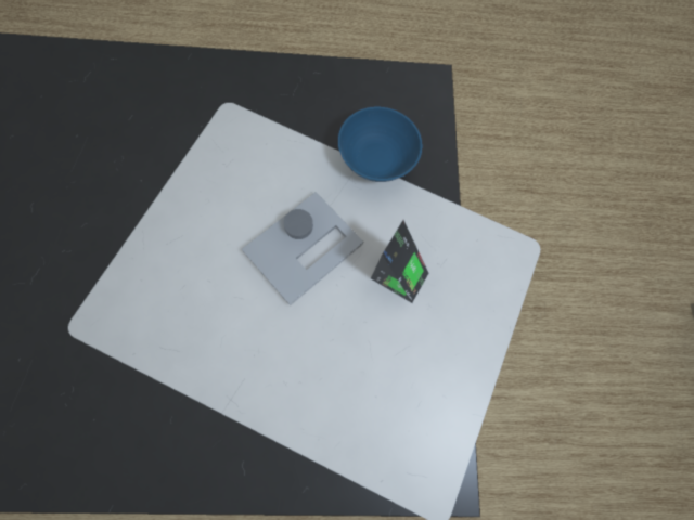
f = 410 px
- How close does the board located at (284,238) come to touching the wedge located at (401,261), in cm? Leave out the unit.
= 3.7
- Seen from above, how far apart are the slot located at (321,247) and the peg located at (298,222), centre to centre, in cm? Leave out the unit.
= 4.9
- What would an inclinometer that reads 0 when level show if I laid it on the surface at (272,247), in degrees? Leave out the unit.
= 0
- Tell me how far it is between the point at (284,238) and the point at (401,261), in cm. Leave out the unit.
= 18.5
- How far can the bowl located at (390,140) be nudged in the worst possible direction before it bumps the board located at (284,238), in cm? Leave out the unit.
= 6.3
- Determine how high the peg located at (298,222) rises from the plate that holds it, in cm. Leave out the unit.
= 1.5
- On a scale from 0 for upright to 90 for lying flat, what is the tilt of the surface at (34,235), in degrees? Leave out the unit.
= 90
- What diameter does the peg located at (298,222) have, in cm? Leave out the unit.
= 4.4
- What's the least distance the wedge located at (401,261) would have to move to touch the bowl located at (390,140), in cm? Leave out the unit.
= 9.5
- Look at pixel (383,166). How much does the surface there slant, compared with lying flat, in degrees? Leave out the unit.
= 1
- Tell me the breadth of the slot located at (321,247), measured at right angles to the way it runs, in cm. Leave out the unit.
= 2.5
